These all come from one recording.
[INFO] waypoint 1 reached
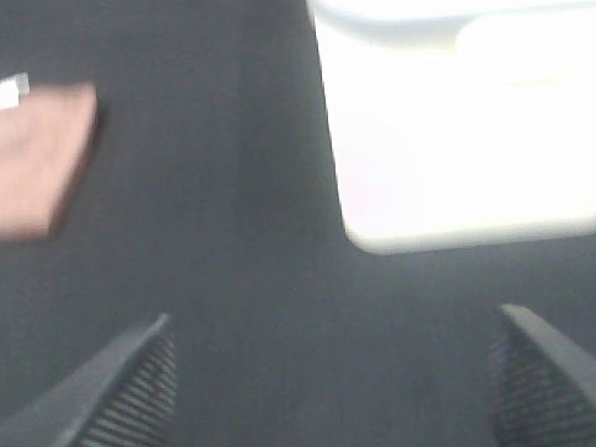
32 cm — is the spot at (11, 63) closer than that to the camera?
No
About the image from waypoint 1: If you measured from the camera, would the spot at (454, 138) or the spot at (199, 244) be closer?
The spot at (454, 138)
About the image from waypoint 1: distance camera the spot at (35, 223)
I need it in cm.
Approximately 52.0 cm
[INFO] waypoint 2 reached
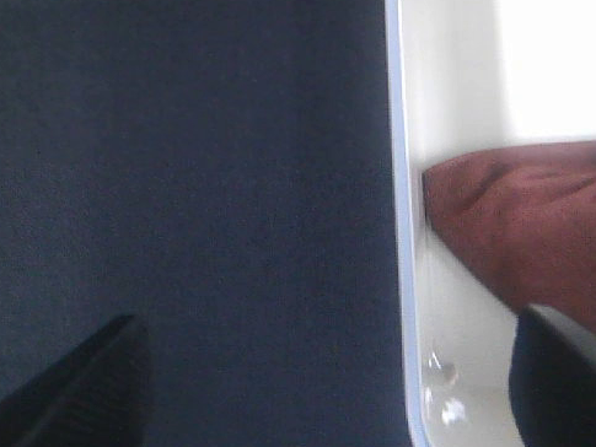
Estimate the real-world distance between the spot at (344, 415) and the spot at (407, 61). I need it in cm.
Approximately 25.6 cm
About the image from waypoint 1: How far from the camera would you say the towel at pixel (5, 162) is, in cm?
Approximately 57.1 cm
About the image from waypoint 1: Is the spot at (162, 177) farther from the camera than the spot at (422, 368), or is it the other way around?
The spot at (162, 177)
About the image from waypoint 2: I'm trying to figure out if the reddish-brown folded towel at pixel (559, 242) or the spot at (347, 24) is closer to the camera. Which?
The reddish-brown folded towel at pixel (559, 242)
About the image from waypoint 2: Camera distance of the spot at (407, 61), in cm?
Approximately 44.5 cm
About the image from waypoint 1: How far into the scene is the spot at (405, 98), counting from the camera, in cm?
Approximately 35.9 cm
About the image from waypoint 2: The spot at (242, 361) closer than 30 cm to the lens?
No
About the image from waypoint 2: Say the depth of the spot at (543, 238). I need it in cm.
Approximately 38.1 cm
